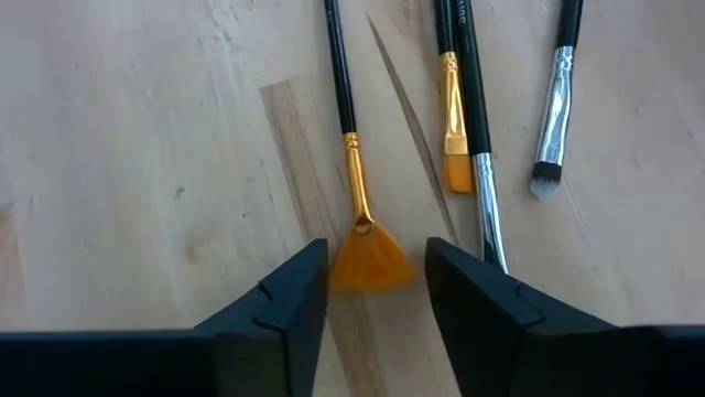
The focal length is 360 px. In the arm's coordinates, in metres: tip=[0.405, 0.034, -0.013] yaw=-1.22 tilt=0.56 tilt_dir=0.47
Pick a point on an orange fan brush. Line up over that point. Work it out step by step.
Orange fan brush: at (355, 199)
Going straight down, the gripper lands at: (385, 256)
Error right in the picture ≈ -0.010 m
Error up in the picture ≈ 0.017 m
Picture right, in the arm's axes = (cos(yaw), sin(yaw)) = (cos(-1.22), sin(-1.22)) = (0.344, -0.939)
Picture up, in the arm's axes = (-sin(yaw), cos(yaw)) = (0.939, 0.344)
Move = error right × picture right + error up × picture up = -0.010 × (0.344, -0.939) + 0.017 × (0.939, 0.344) = (0.013, 0.015) m
Goal = tip + move = (0.405, 0.034) + (0.013, 0.015) = (0.418, 0.049) m
Distance to move = √(0.013² + 0.015²) = 0.01985 m
Lined up to begin with (within 0.02 m)? 0.01985 < 0.02, so yes
